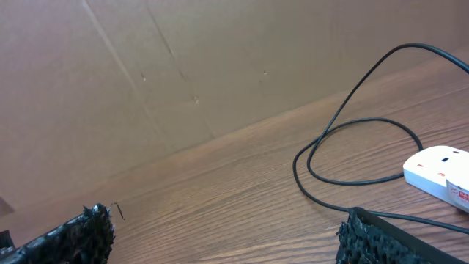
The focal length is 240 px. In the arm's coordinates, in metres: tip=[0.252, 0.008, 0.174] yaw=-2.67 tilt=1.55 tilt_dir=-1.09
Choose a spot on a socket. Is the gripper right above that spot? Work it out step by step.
Socket: pixel (440, 168)
Where the gripper would land: below the image
Offset right in the image ≈ 0.180 m
Offset up in the image ≈ 0.150 m
Image right, in the arm's axes = (cos(yaw), sin(yaw)) = (cos(-2.67), sin(-2.67)) = (-0.891, -0.454)
Image up, in the arm's axes = (-sin(yaw), cos(yaw)) = (0.454, -0.891)
Move = offset right · image right + offset up · image up = 0.180 · (-0.891, -0.454) + 0.150 · (0.454, -0.891) = (-0.092, -0.215) m
Target = tip + move = (0.252, 0.008) + (-0.092, -0.215) = (0.160, -0.207) m
Distance to move = √((-0.092)² + (-0.215)²) = 0.234 m
Lined up (within 0.02 m)? 0.234 ≥ 0.02, so no
